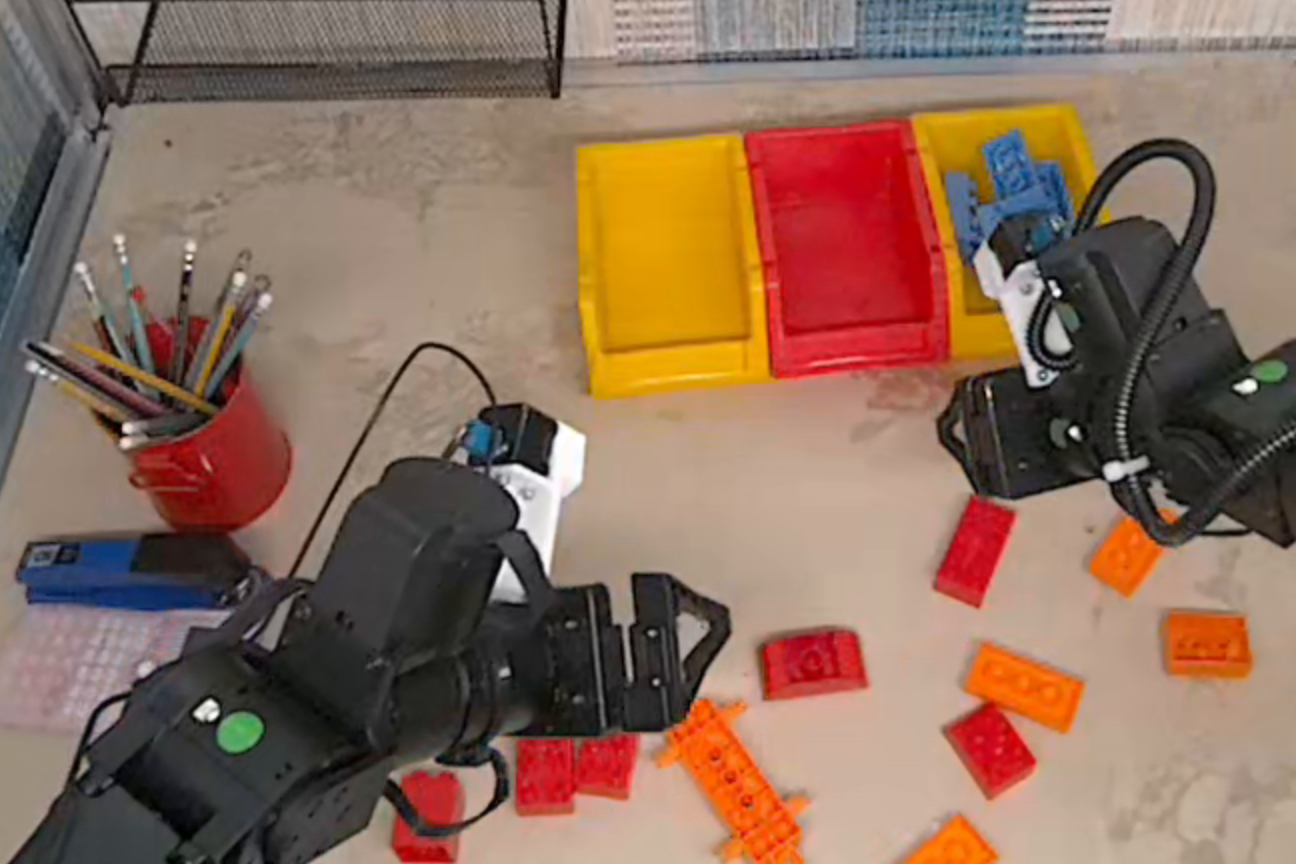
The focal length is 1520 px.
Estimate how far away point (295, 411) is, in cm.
104.9
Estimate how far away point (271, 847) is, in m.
0.523
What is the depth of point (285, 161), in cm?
118.5
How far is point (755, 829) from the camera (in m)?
0.839
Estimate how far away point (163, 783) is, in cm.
51.9
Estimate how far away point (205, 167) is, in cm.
119.0
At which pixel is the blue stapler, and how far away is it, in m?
(53, 571), 0.924 m
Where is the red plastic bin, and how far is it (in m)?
(871, 249), 1.132 m
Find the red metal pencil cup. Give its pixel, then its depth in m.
(207, 483), 0.913 m
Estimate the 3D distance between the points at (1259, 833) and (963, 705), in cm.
17.6
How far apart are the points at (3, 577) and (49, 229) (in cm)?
35.3
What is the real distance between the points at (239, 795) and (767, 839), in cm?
39.3
